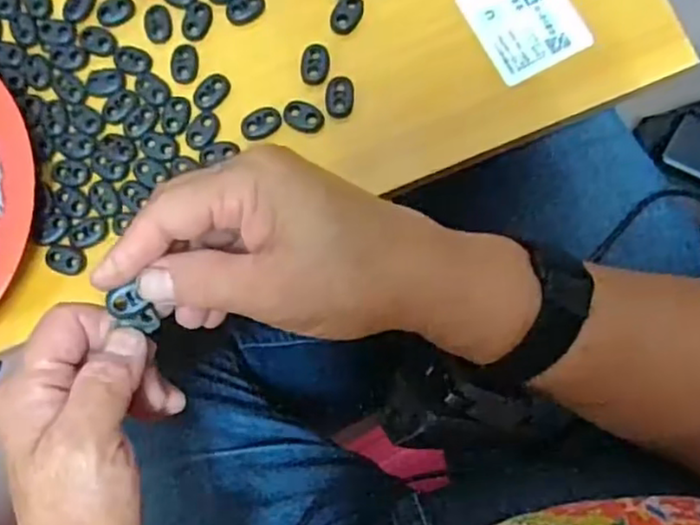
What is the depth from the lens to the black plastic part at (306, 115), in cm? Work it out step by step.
Opposite edges: (283, 117), (324, 117)
Physical size across the view ~ 2.2 cm
Size in pixels = 324 - 283 = 41 px
Focal length ~ 660 px
Distance from the camera = focal length * physical size / size in pixels = 660 * 2.2 / 41 = 35.4 cm
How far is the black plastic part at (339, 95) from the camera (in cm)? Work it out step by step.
Opposite edges: (339, 76), (339, 119)
Physical size across the view ~ 2.3 cm
Size in pixels = 119 - 76 = 43 px
Distance from the camera = focal length * physical size / size in pixels = 660 * 2.3 / 43 = 35.3 cm
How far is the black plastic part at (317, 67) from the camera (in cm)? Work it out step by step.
Opposite edges: (315, 44), (315, 85)
Physical size across the view ~ 2.2 cm
Size in pixels = 85 - 44 = 41 px
Distance from the camera = focal length * physical size / size in pixels = 660 * 2.2 / 41 = 35.4 cm
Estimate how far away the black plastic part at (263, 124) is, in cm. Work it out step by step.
Opposite edges: (240, 124), (281, 124)
Physical size across the view ~ 2.2 cm
Size in pixels = 281 - 240 = 41 px
Distance from the camera = focal length * physical size / size in pixels = 660 * 2.2 / 41 = 35.4 cm
